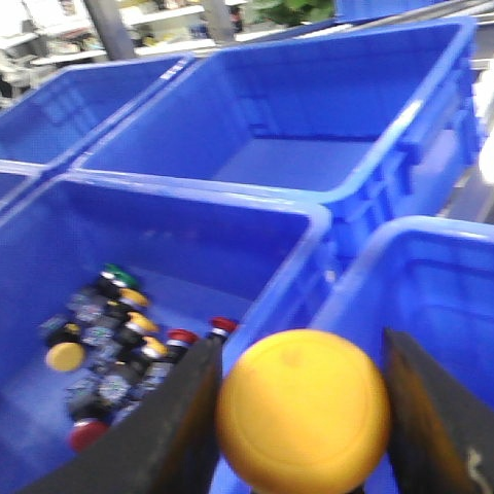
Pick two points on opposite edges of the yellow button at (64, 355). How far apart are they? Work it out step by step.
Actual size: about 3.5 cm
Edges: (64, 343), (64, 371)
Size in the image = 371 - 343 = 28 px
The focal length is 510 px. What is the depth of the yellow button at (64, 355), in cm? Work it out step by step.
Distance = focal length * actual size / size in the image = 510 * 3.5 / 28 = 63.8 cm
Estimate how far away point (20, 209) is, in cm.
60.5
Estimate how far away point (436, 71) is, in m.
0.513
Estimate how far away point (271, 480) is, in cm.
10.1
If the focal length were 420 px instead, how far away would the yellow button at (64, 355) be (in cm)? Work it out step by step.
Distance = focal length * actual size / size in the image = 420 * 3.5 / 28 = 52.5 cm
